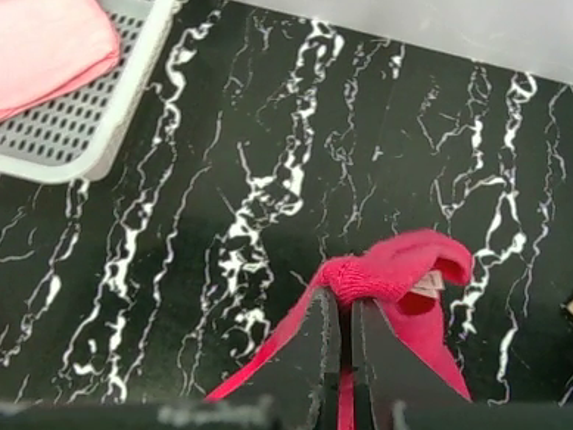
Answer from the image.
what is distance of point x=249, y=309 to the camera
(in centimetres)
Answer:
The depth is 52.1 cm.
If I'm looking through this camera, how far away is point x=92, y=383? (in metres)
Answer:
The camera is 0.511 m from point x=92, y=383.
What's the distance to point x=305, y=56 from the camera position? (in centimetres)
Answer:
It's roughly 59.9 cm from the lens.
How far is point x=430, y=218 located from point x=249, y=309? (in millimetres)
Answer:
Estimated: 188 mm.
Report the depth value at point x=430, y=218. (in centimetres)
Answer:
It's 53.6 cm away.
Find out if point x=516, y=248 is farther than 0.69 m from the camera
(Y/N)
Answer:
N.
